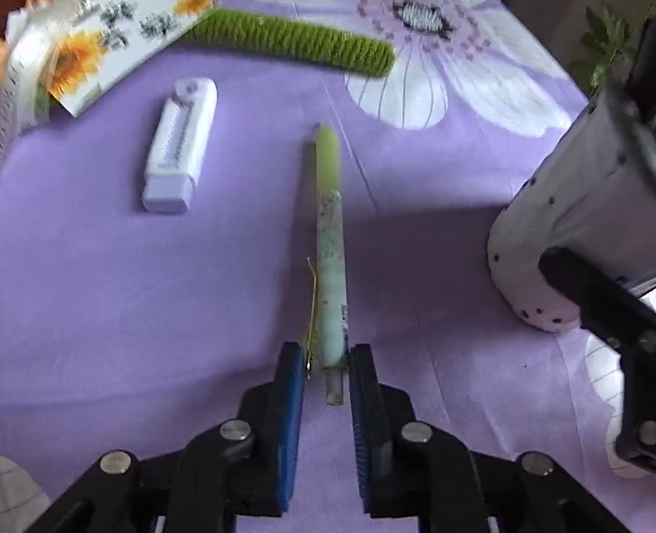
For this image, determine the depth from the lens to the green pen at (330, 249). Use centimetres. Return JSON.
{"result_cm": 15.3}
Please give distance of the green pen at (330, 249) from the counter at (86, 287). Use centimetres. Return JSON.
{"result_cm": 10.6}
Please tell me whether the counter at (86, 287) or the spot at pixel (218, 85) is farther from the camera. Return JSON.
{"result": "spot at pixel (218, 85)"}
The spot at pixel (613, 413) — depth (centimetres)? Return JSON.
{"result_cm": 14.4}
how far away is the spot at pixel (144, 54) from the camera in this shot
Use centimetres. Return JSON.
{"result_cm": 17.6}
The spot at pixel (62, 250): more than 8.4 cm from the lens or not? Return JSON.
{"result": true}
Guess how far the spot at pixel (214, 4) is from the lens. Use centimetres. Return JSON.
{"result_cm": 19.1}
